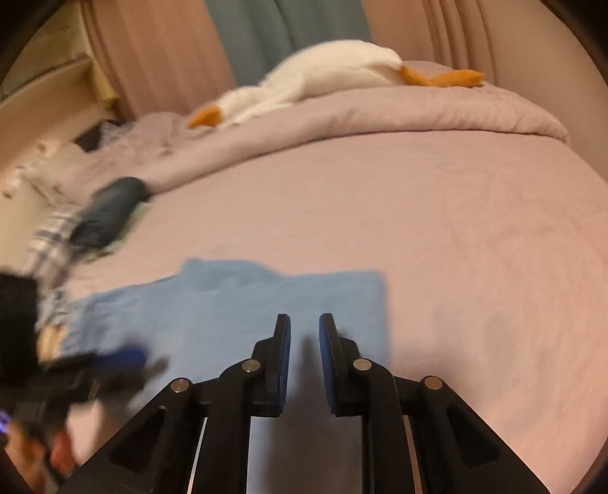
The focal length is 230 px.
- which farther the surface at 226,293 or the surface at 149,409: The surface at 226,293
- the surface at 336,131 or the surface at 154,170 in front: The surface at 336,131
- camera range to the surface at 343,367: 3.1 inches
- the surface at 149,409 to the surface at 336,131 dist: 19.7 inches
- depth reading for the surface at 284,257: 10.1 inches
- viewer distance to the surface at 285,279: 8.6 inches
- 3D distance between the surface at 154,170 and the surface at 284,257: 21.6 inches
